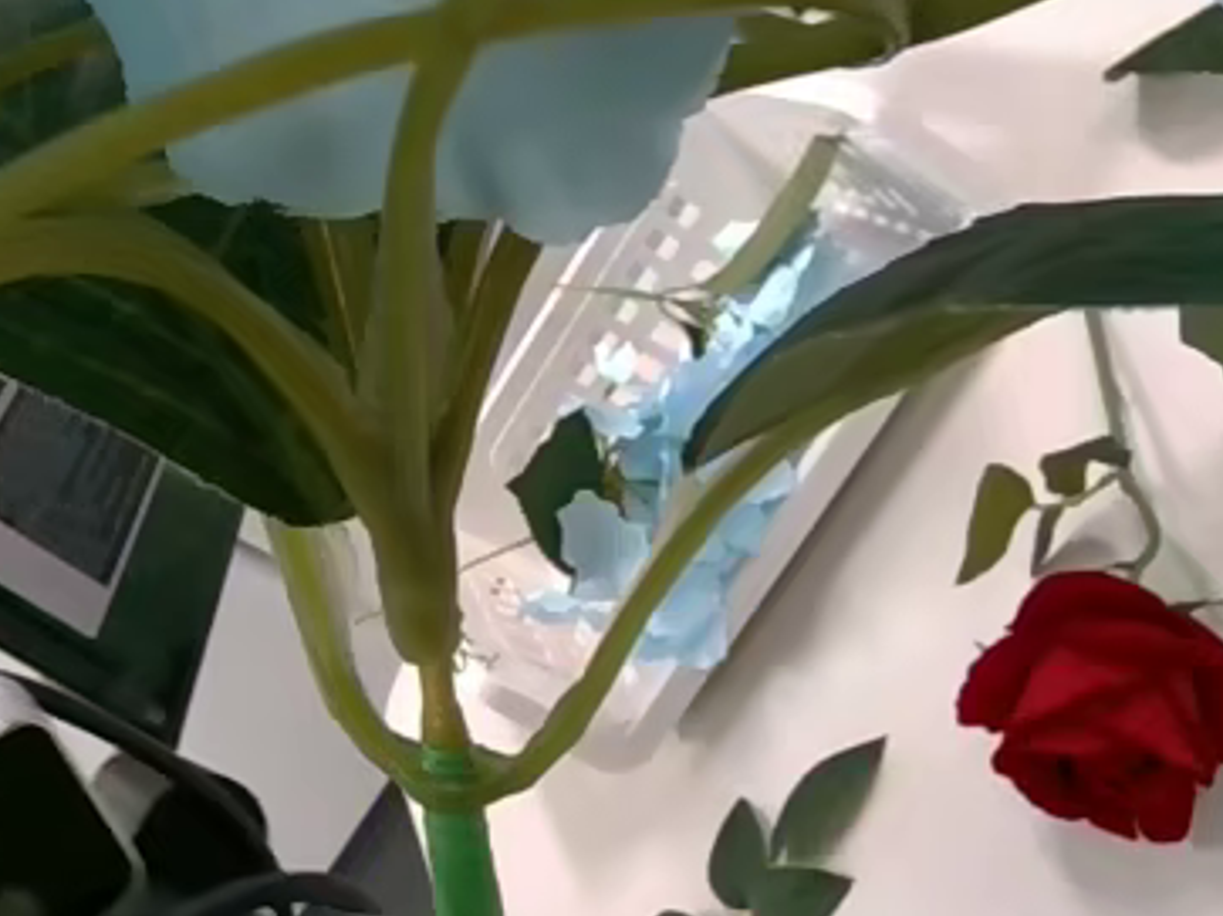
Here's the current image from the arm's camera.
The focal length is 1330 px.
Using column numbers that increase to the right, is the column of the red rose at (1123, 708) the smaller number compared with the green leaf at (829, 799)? No
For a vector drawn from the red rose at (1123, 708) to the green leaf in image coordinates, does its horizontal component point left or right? Left
